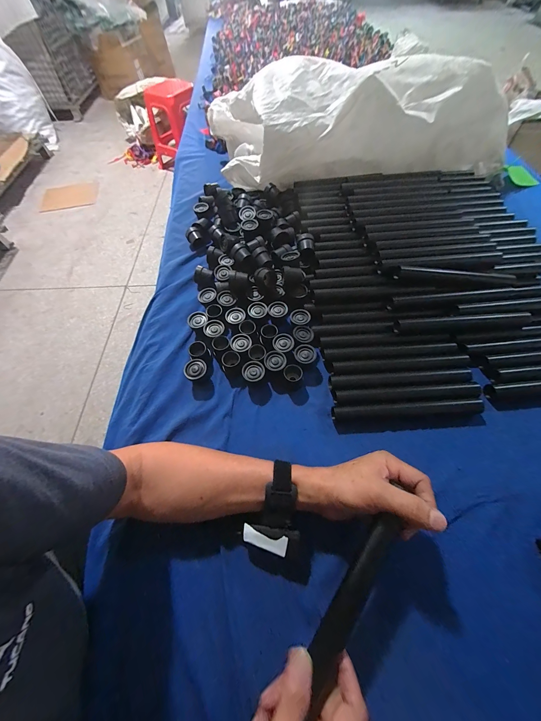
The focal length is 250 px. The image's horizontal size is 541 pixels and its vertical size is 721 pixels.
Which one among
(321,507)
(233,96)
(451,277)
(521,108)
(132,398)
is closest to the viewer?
(321,507)

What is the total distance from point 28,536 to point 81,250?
6.929 ft

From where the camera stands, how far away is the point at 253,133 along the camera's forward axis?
74.4 cm

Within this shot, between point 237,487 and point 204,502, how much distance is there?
0.132 ft

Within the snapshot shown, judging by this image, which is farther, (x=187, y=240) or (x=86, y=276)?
(x=86, y=276)

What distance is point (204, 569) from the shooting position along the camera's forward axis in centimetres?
30.5

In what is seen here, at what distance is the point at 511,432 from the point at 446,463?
0.388 feet

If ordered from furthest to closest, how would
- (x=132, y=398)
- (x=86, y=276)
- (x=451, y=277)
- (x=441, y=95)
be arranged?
(x=86, y=276)
(x=441, y=95)
(x=451, y=277)
(x=132, y=398)

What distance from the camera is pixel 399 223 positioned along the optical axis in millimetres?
517

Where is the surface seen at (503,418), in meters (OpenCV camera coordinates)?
(0.358, 0.089, 0.386)

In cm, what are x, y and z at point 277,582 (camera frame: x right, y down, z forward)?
(0.8, 26.5, 29.8)

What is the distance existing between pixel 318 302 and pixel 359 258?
132 mm

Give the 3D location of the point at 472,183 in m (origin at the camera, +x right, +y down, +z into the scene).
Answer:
(0.490, -0.431, 0.609)

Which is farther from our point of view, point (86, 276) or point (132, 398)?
point (86, 276)

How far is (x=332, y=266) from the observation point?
48.9 cm

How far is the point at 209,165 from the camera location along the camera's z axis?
2.544 ft

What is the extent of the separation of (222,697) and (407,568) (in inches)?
10.25

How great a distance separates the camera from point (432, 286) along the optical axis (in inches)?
18.00

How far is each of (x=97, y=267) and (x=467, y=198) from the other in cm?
193.4

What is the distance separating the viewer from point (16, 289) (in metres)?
1.554

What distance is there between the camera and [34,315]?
4.751 feet

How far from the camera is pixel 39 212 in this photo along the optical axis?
6.545 ft

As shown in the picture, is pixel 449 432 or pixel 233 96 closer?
pixel 449 432
